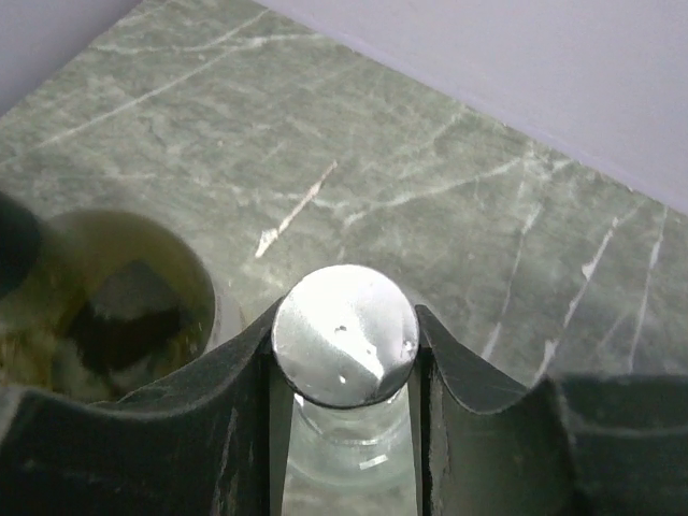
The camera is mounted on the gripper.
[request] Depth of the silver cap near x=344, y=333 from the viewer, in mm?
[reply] 108 mm.
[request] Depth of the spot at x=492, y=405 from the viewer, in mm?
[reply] 67 mm.
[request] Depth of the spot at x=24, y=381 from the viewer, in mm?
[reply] 129 mm.
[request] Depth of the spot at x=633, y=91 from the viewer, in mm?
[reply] 322 mm.
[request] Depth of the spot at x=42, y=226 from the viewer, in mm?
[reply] 122 mm.
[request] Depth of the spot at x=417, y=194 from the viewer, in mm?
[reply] 385 mm.
